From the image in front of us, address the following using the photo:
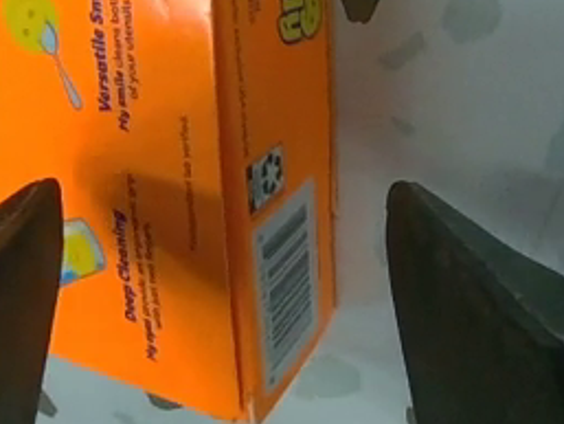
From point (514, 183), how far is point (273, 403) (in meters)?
0.062

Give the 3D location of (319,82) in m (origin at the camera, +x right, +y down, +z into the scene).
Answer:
(0.007, -0.026, 0.169)

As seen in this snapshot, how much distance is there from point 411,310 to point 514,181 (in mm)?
46

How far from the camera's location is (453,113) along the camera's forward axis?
16.5 centimetres

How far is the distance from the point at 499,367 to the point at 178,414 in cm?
16.4

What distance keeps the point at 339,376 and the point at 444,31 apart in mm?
88

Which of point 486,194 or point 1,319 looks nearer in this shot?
point 1,319

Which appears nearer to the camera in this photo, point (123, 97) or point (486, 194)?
point (123, 97)

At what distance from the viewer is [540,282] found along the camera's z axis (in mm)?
102

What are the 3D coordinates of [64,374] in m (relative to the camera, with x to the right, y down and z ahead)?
(-0.065, 0.048, 0.260)

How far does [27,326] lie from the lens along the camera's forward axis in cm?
12.3

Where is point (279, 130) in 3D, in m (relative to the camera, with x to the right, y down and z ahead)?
(0.000, -0.015, 0.156)

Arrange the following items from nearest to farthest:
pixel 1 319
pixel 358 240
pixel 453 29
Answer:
pixel 1 319 < pixel 453 29 < pixel 358 240

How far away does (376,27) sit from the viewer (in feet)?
0.539

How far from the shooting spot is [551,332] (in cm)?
8.6

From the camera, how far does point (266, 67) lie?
0.484ft

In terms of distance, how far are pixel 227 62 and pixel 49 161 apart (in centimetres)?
4.4

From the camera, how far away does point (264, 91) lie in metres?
0.149

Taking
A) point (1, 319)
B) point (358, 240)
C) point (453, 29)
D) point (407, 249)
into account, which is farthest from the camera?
point (358, 240)

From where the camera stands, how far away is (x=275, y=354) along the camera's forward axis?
0.169 meters

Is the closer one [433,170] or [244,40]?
[244,40]

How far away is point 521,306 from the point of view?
3.72 inches
